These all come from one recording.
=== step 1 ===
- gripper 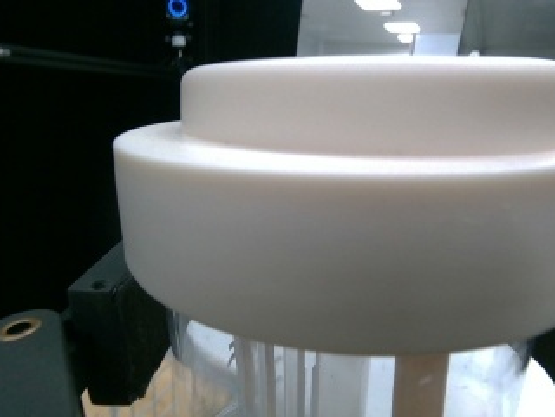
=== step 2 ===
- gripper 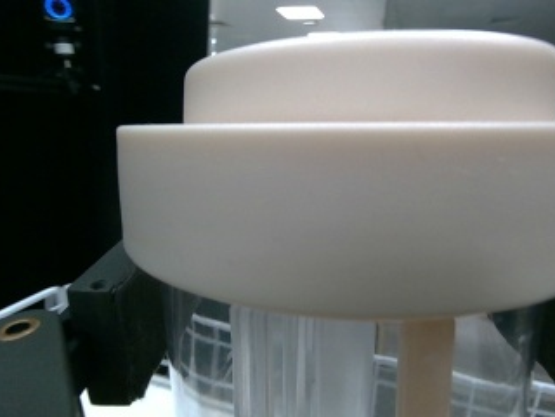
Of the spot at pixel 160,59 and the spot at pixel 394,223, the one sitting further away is the spot at pixel 160,59.
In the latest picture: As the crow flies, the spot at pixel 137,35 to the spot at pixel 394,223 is 1.44m.
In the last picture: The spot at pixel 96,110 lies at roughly 1.24m from the camera.
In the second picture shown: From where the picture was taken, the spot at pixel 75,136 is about 1.26m away.
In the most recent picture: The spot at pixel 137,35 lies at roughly 1.28m from the camera.
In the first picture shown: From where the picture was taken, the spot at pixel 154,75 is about 1.32m away.
